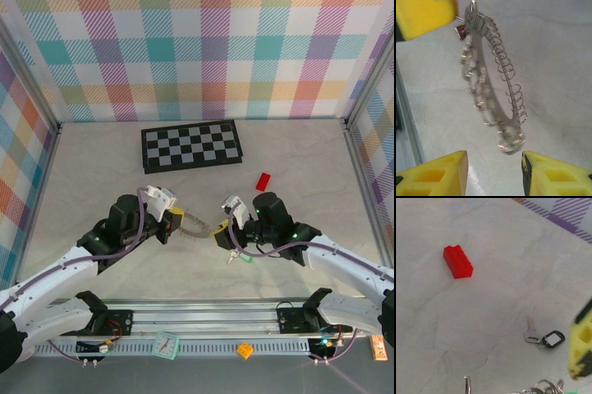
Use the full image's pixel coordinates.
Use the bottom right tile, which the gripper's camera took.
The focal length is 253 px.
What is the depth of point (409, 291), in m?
0.387
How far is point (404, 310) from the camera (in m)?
0.361
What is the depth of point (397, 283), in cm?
39.2
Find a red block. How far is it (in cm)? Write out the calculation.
Pixel: (457, 261)
Opposite edges: (448, 266), (467, 256)
Size in the image = √((467 − 448)² + (266 − 256)²) = 21 px
Real size ≈ 3.7 cm
Depth = focal length × real size / size in the image = 253 × 3.7 / 21 = 44.6 cm
